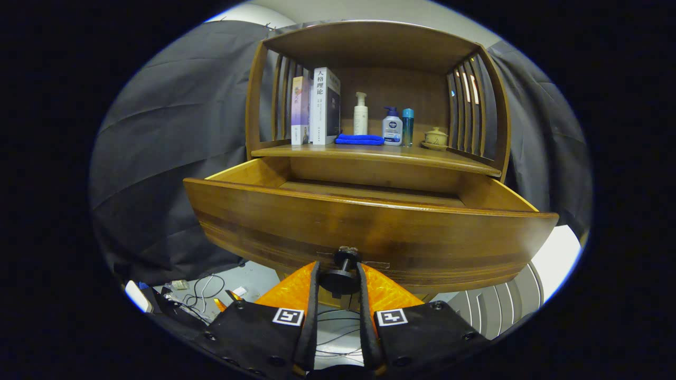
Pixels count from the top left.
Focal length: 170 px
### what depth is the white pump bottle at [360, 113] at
48.2 centimetres

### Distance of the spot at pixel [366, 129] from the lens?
51.1 centimetres

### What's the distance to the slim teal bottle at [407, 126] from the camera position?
47.2 centimetres

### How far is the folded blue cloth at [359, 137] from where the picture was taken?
45.4 centimetres

